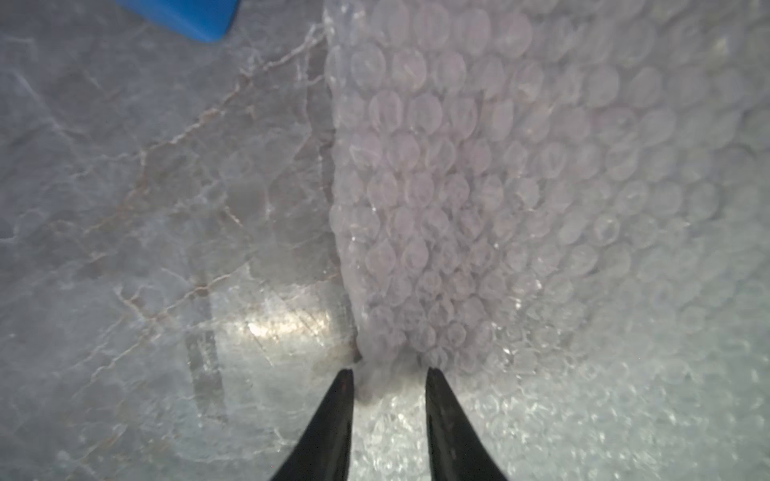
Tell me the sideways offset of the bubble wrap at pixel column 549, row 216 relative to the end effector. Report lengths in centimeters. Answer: right: 5.1
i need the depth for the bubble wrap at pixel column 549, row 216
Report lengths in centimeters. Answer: 8.7
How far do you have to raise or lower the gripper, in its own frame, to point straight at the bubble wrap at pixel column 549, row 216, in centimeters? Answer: up: 5.4
